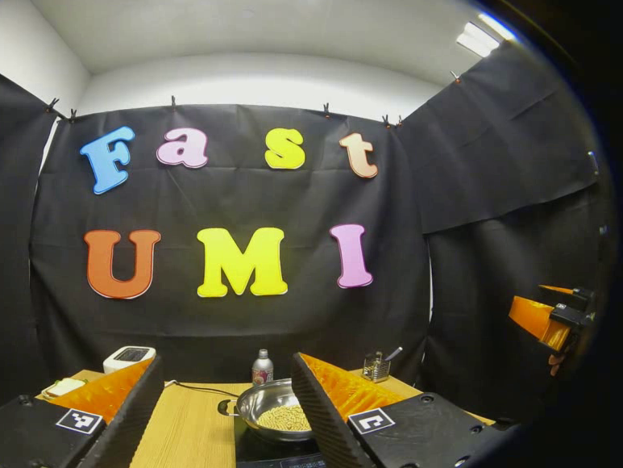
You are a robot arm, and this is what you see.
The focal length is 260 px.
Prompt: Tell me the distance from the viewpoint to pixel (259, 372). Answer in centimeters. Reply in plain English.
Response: Measured from the camera, pixel (259, 372) is 61.8 cm away.

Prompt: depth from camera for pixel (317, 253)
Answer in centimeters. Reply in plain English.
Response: Pixel (317, 253) lies at roughly 104.5 cm from the camera.

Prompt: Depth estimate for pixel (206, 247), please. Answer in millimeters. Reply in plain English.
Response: Seen from the camera, pixel (206, 247) lies at a depth of 917 mm.

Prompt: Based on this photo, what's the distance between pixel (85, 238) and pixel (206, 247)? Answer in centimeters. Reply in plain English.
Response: As the crow flies, pixel (85, 238) to pixel (206, 247) is 51.2 cm.

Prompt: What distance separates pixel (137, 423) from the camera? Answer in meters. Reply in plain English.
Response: Pixel (137, 423) has a depth from the camera of 0.061 m.

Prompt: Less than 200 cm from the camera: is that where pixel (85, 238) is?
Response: yes

